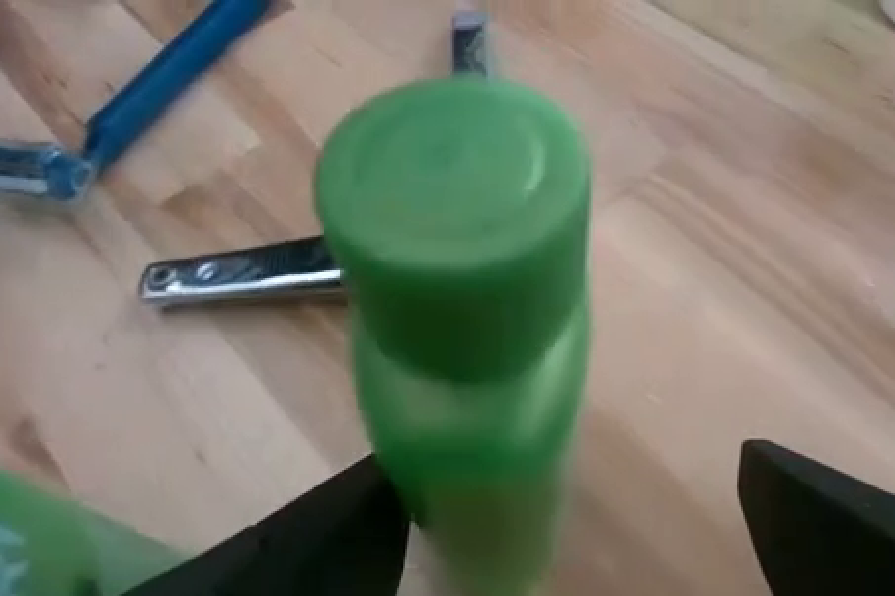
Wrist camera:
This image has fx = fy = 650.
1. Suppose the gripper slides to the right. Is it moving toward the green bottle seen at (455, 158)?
no
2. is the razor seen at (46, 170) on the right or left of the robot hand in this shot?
left
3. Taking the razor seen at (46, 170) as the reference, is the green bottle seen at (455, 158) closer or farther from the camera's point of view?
closer
